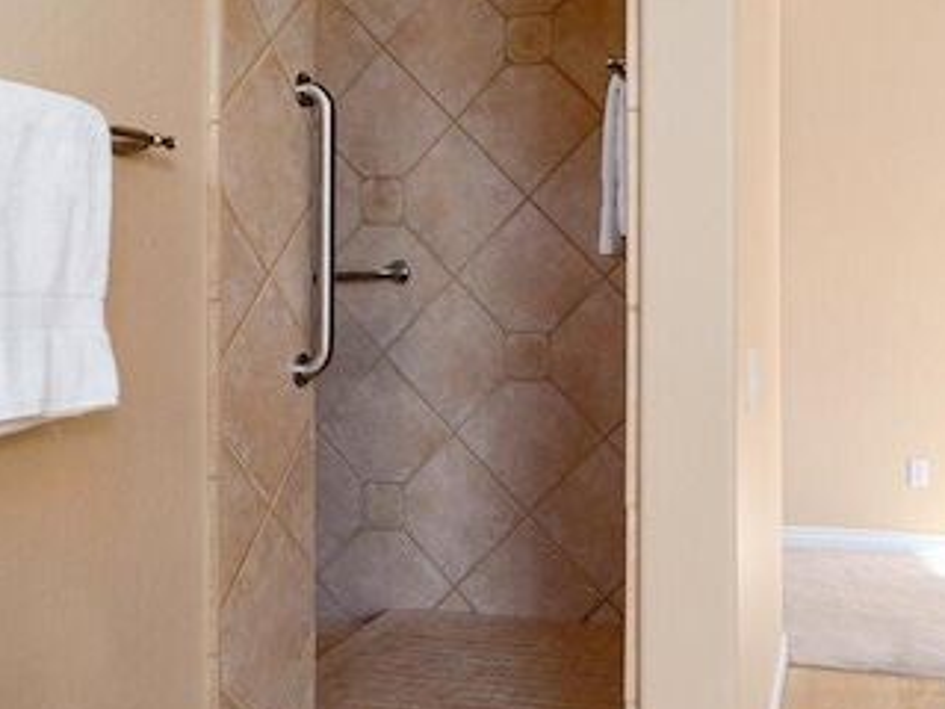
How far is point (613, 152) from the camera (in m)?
1.938
